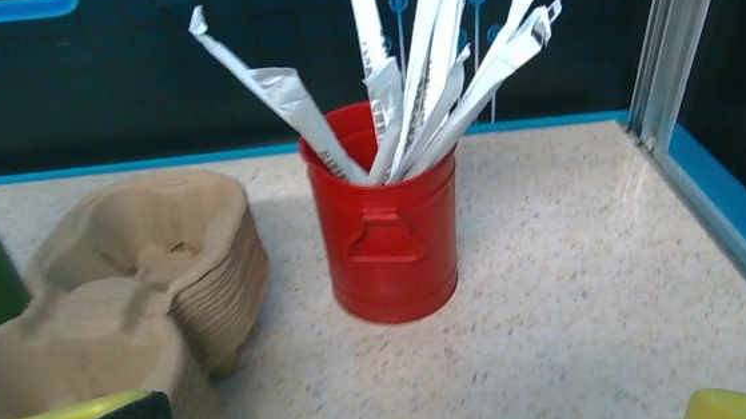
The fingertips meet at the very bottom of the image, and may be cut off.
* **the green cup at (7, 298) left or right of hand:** left
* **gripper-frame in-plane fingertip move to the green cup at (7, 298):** left by 239 millimeters, then down by 100 millimeters
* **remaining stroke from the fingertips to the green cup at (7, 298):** 181 millimeters
